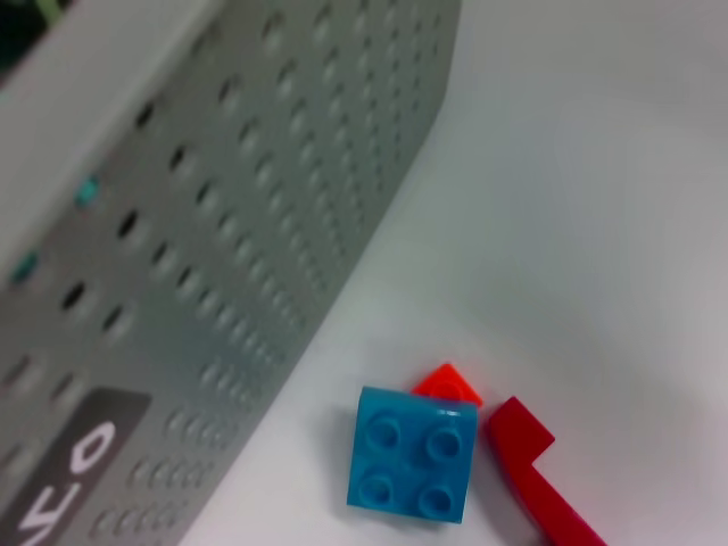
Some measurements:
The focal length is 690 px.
> How far off is the point at (382, 87) from whoever took this picture (meters)? Digits only.
0.141
> What depth does the camera see the point at (175, 400) at (meters)? Digits only.
0.120
> Compare the depth of the point at (251, 61) and the point at (515, 91); which is closer to the camera?
point at (251, 61)
> How far away from the viewer does the point at (374, 375) sit (meters)? Digits only.
0.201
> what depth is the point at (543, 288) at
Answer in meters. Digits only.
0.205
> Is the point at (399, 238) less than 0.1 m from the camera? True or false?
false
